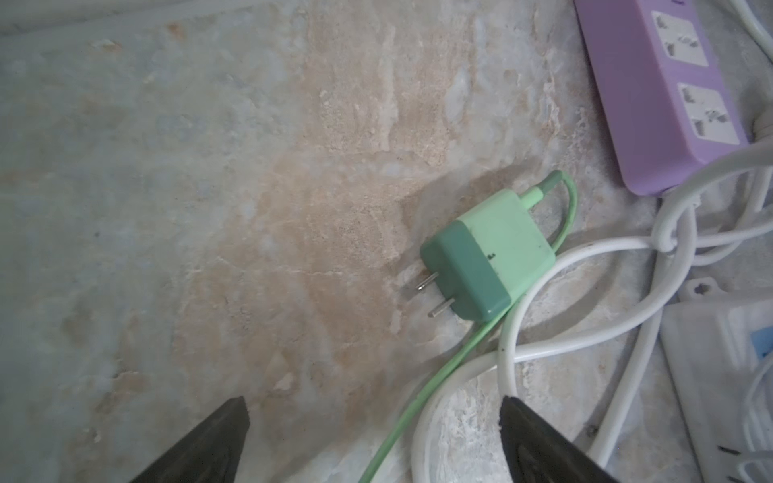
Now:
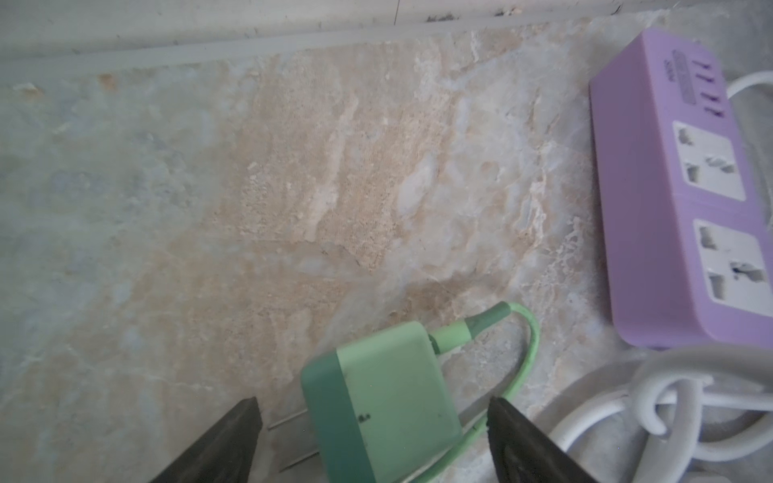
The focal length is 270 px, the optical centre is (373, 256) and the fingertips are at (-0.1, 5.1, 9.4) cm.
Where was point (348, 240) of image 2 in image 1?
[415, 146]
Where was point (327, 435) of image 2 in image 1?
[469, 272]
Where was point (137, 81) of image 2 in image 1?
[202, 28]
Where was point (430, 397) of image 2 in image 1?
[531, 236]
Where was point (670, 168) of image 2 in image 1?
[654, 46]
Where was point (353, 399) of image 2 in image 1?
[481, 245]
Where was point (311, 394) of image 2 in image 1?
[449, 248]
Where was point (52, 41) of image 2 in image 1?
out of view
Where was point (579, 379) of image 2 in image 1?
[604, 229]
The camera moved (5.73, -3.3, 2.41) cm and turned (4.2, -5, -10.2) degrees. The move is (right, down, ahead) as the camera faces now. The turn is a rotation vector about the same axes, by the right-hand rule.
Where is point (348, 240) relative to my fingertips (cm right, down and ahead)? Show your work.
Match in image 1: (415, 146)
Lens distortion: small
Corrected for the turn = (415, 146) rotated by (-4.2, 5, 10.2) degrees = (455, 177)
Disparity in x = 455 - 348 = 107 px
Pixels from centre = 455 - 373 = 82 px
Depth = (focal length * move right - pixels from centre * move ahead) / disparity = (270 * 5.73 - 82 * 2.41) / 107 = (1547.1 - 197.62) / 107 = 1349.48 / 107 = 12.6 cm
Right of the camera = (x - centre x) * depth / focal length = (348 - 373) * 12.6 / 270 = -1.2 cm
Down from the camera = (y - centre y) * depth / focal length = (240 - 256) * 12.6 / 270 = -0.7 cm
From the fingertips = (right, down, depth) - fingertips = (-1.2, -0.7, 12.6) - (-0.1, 5.1, 9.4) = (-1.1, -5.8, 3.2) cm
Is that point where the fingertips would close? no
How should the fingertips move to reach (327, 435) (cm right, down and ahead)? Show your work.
Match in image 1: (469, 272)
Lens distortion: small
Corrected for the turn = (469, 272) rotated by (-4.2, 5, 10.2) degrees = (491, 313)
Disparity in x = 491 - 327 = 164 px
Pixels from centre = 491 - 373 = 118 px
Depth = (focal length * move right - pixels from centre * move ahead) / disparity = (270 * 5.73 - 118 * 2.41) / 164 = (1547.1 - 284.38) / 164 = 1262.72 / 164 = 7.7 cm
Right of the camera: about -1.3 cm
Down from the camera: about 4.8 cm
From the fingertips = (right, down, depth) - fingertips = (-1.3, 4.8, 7.7) - (-0.1, 5.1, 9.4) = (-1.2, -0.3, -1.7) cm
Is that point where the fingertips would close? maybe
